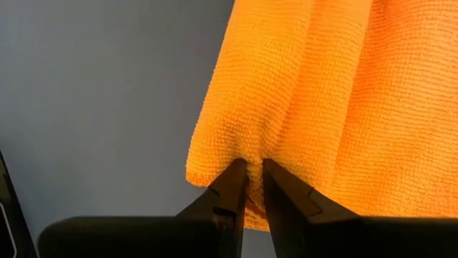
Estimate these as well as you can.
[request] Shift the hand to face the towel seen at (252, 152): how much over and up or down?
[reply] left: 0.000 m, up: 0.009 m
